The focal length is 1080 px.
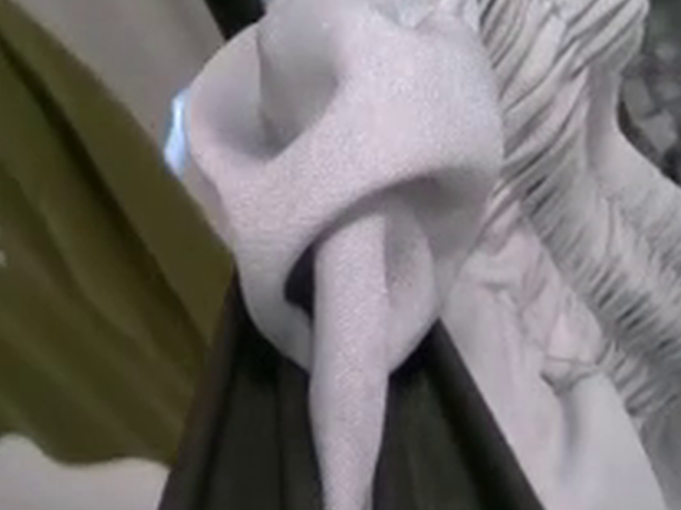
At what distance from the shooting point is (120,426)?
2.570 ft

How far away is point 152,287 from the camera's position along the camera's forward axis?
70.6 centimetres

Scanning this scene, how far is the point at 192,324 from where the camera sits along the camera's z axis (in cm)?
73.0

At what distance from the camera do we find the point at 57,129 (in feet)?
2.004

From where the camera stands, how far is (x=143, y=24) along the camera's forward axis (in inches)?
66.52

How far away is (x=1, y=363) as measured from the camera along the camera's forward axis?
72.1cm
